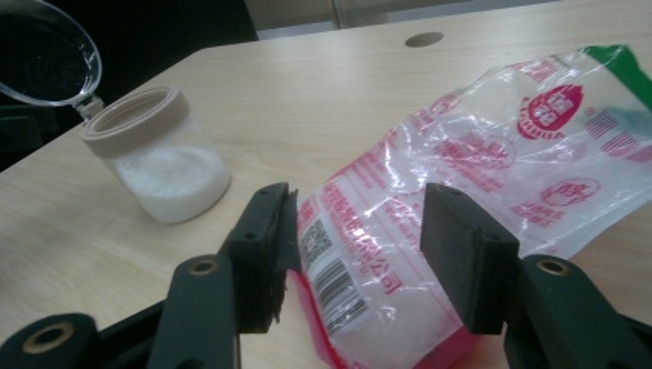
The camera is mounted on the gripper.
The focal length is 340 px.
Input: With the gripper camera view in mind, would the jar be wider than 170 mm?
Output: no
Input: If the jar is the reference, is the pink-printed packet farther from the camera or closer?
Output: closer
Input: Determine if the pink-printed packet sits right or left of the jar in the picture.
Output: right
